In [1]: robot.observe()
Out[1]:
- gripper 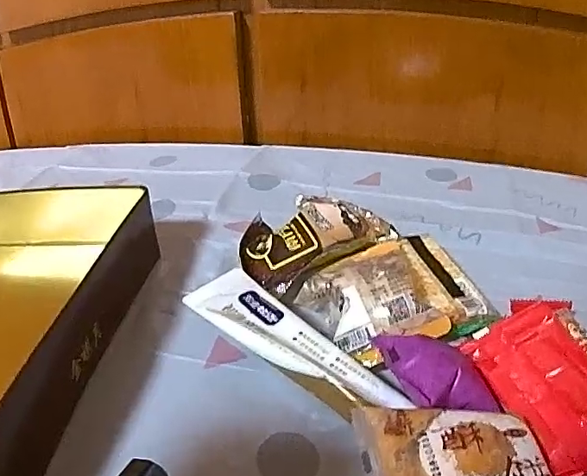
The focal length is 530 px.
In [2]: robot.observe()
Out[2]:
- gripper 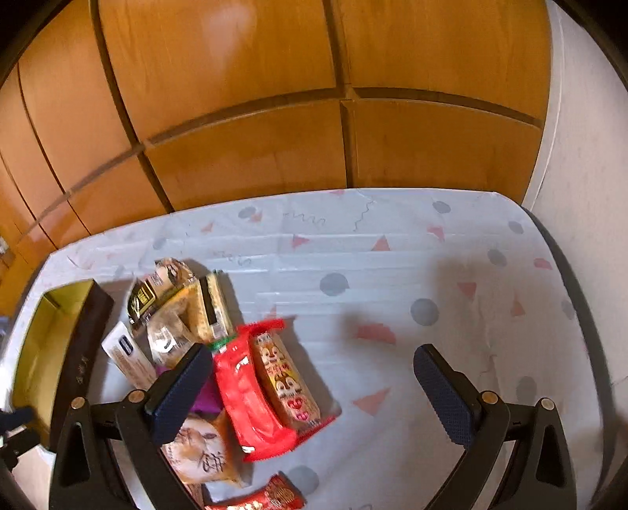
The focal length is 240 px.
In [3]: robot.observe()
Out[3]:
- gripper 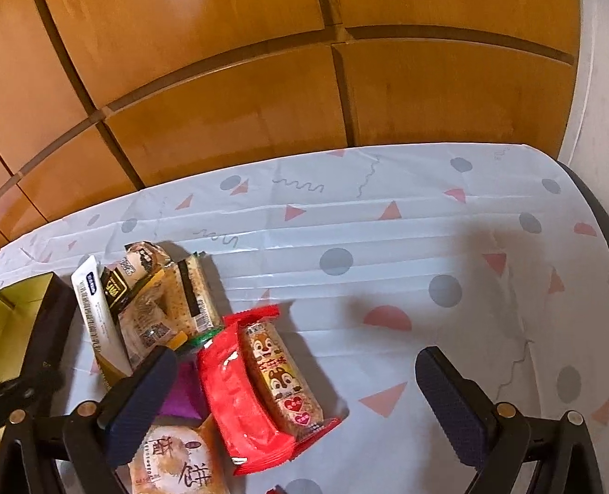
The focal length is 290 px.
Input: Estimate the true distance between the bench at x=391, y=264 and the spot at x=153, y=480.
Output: 267 millimeters
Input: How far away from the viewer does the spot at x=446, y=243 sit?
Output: 252 millimeters
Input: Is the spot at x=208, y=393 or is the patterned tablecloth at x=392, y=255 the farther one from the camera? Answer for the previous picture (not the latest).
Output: the patterned tablecloth at x=392, y=255
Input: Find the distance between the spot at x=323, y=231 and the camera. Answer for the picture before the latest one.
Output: 323 millimeters
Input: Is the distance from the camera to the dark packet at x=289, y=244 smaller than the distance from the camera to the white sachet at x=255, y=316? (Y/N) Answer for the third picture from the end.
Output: N
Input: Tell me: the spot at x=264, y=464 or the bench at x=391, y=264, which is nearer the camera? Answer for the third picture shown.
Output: the spot at x=264, y=464
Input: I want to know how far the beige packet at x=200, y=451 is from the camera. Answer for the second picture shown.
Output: 141 millimeters
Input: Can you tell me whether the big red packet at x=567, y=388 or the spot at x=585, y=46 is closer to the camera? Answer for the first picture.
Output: the big red packet at x=567, y=388
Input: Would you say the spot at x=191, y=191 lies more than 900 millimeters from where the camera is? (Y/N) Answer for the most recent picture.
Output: N
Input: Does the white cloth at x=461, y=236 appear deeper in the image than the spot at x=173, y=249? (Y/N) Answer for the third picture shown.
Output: N
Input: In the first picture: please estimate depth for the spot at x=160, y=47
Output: 580 millimeters
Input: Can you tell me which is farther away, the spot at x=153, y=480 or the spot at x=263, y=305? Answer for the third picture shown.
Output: the spot at x=263, y=305
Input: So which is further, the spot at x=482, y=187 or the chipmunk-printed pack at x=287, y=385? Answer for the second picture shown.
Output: the spot at x=482, y=187
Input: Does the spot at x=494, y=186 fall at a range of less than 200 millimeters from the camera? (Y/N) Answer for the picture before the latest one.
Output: N
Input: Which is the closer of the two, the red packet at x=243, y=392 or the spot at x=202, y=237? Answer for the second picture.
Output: the red packet at x=243, y=392
